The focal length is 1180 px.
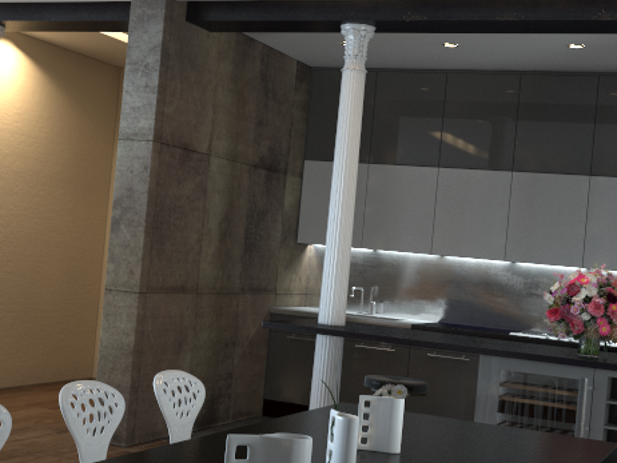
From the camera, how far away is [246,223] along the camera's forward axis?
9.26m

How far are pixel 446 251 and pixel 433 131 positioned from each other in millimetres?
997

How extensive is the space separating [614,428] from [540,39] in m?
2.90

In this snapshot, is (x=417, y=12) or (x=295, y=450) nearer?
(x=295, y=450)

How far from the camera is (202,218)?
28.0 feet

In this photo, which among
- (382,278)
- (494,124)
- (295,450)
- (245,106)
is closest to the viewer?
(295,450)

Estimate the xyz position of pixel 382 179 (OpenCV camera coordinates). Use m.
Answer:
(0.61, -0.44, 10.00)

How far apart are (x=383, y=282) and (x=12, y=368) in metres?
3.28

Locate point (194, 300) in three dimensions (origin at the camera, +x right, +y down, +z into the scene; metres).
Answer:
(-0.83, 0.50, 8.51)

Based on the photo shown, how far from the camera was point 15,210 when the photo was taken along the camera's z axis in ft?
32.2

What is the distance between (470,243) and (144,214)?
3.09 m

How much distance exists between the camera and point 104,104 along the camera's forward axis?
11.0 m

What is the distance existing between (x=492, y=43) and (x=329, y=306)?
2.34 m

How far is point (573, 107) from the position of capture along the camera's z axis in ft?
31.1

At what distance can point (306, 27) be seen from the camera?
7.96m

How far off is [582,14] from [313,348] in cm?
377

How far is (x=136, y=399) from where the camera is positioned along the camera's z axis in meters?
7.82

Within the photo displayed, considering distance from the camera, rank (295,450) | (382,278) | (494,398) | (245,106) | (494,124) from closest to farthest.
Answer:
1. (295,450)
2. (494,398)
3. (245,106)
4. (494,124)
5. (382,278)

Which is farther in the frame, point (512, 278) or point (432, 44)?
point (512, 278)

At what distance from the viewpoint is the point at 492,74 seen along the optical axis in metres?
9.72

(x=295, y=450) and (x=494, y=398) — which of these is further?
(x=494, y=398)

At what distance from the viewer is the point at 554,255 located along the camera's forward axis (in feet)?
31.1

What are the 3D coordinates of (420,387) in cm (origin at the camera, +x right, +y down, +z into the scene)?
(64, 90, 694)
